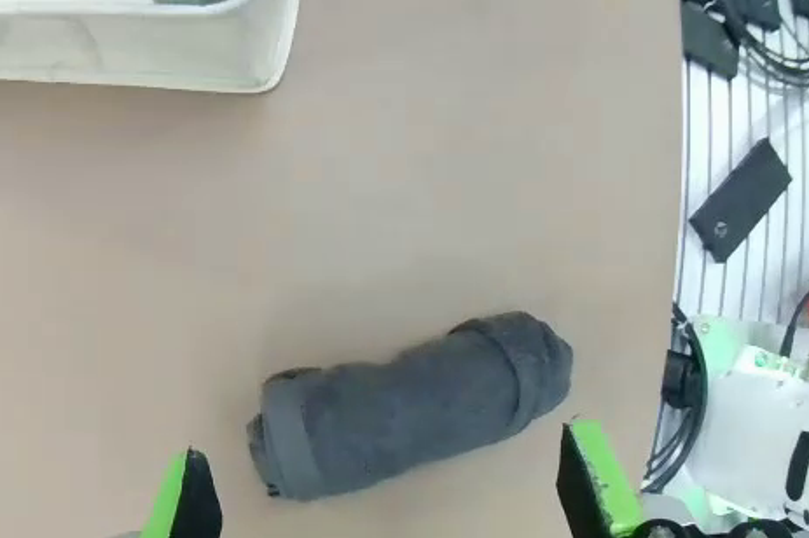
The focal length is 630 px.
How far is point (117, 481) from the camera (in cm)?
44.2
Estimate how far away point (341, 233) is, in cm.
44.4
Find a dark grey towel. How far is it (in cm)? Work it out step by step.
Location: (346, 427)
Edges: (250, 450), (570, 361)
Apparent size = √((570 - 250)² + (450 - 361)²) = 332 px
Real size ≈ 21.0 cm
Distance = focal length × real size / apparent size = 630 × 21.0 / 332 = 39.8 cm
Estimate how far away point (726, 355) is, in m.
0.565
